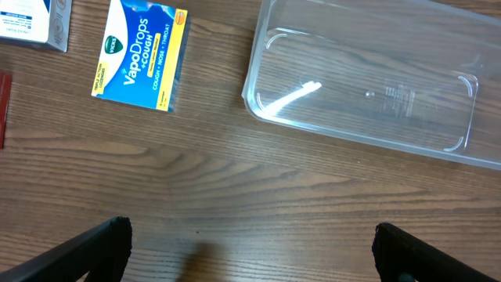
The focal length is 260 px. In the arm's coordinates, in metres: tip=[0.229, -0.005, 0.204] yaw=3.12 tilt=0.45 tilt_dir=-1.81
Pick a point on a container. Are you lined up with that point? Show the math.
Container: at (374, 71)
Spot straight below the gripper: (231, 167)
Offset right in the image ≈ 0.182 m
Offset up in the image ≈ 0.121 m
Image right, in the arm's axes = (cos(yaw), sin(yaw)) = (cos(3.12), sin(3.12)) = (-1.000, 0.022)
Image up, in the arm's axes = (-sin(yaw), cos(yaw)) = (-0.022, -1.000)
Move = offset right × image right + offset up × image up = 0.182 × (-1.000, 0.022) + 0.121 × (-0.022, -1.000) = (-0.185, -0.117) m
New position = tip + move = (0.229, -0.005) + (-0.185, -0.117) = (0.044, -0.122) m
Length of the move = √((-0.185)² + (-0.117)²) = 0.219 m
Lined up (within 0.02 m)? 0.219 ≥ 0.02, so no
